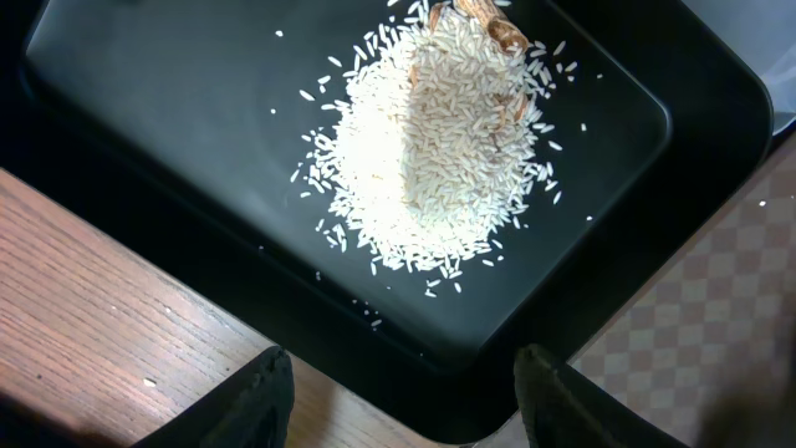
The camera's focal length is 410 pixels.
> fingers to the black tray at (156, 79) how far
Measure in centimeters. Roughly is fine.
17
